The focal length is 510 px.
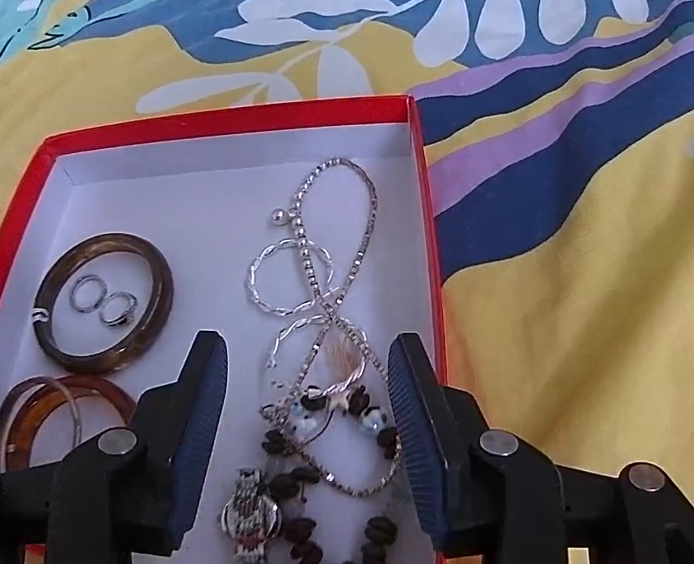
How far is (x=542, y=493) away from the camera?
0.227ft

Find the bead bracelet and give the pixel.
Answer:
[336,478]

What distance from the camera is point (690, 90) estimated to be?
0.23 metres

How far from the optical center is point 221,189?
0.826 feet

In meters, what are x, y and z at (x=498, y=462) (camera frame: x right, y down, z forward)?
(0.025, 0.030, 0.077)

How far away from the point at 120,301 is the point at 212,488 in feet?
0.33

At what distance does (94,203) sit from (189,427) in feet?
0.71

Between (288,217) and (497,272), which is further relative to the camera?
(288,217)

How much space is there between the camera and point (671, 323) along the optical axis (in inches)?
6.48

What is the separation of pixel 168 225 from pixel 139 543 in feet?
0.66

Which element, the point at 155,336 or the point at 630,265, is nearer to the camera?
the point at 630,265

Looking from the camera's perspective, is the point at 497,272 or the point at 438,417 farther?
the point at 497,272

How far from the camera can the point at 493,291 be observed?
203 mm

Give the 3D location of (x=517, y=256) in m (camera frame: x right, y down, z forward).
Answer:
(0.073, -0.010, 0.210)

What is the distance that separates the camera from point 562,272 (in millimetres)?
197

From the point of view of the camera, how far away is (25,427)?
0.19 m

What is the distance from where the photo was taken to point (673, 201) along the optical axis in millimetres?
200

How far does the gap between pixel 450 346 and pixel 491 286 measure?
0.105 feet
